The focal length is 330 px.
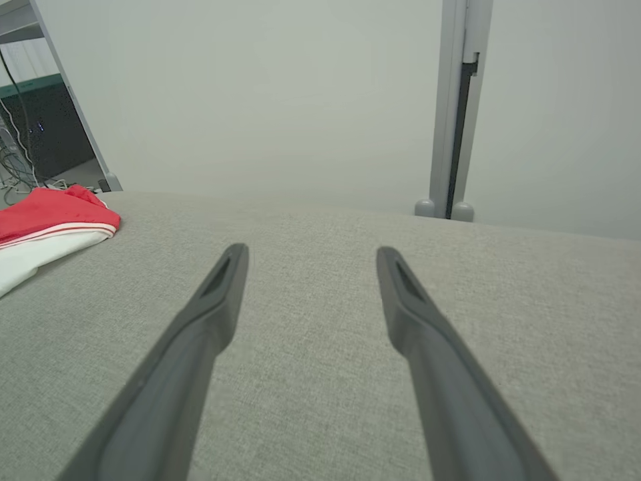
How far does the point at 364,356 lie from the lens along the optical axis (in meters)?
0.22

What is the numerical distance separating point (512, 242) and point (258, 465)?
290 millimetres

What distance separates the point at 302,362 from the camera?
8.50 inches

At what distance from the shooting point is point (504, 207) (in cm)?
59.0

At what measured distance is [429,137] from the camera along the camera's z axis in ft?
1.89

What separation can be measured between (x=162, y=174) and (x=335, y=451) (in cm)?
92.3

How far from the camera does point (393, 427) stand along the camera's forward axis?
0.582ft

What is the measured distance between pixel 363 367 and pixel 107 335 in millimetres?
202

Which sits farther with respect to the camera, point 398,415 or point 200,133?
point 200,133

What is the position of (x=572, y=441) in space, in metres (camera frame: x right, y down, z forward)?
(0.128, 0.102, 0.163)

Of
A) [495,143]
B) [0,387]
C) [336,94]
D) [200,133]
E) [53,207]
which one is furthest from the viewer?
[200,133]

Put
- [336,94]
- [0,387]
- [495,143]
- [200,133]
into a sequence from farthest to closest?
[200,133] → [336,94] → [495,143] → [0,387]

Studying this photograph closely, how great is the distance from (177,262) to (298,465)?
230 mm

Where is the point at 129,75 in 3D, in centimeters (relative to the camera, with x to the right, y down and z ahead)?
(-46.4, -40.0, 76.4)

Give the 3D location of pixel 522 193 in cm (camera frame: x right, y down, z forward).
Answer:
(34.8, -8.2, 56.4)

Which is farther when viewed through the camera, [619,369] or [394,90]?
[394,90]

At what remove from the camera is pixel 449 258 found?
297 millimetres

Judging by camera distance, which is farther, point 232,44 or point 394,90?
point 232,44

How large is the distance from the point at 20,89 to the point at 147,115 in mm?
1428

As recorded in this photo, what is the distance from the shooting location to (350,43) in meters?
0.54

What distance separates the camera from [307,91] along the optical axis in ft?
2.02

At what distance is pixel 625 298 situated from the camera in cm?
24.0

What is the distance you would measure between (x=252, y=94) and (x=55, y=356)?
1.896ft
